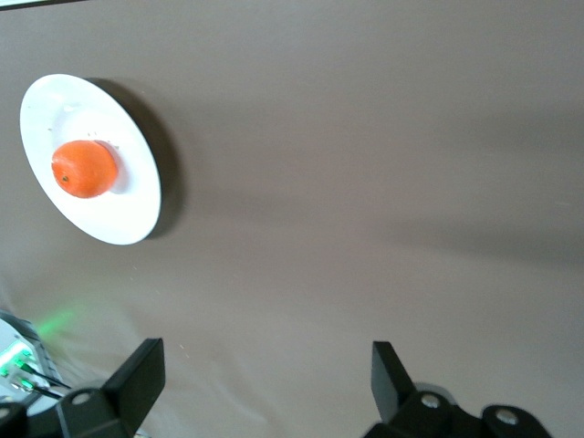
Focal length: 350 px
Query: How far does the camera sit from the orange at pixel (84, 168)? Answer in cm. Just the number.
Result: 42.3
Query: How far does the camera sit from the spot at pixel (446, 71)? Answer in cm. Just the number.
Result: 28.9
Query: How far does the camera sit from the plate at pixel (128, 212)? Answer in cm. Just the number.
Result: 49.1
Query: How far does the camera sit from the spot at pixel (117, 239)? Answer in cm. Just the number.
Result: 49.1
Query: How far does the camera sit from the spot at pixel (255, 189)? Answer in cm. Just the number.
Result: 40.9
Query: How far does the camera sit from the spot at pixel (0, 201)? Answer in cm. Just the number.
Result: 61.4
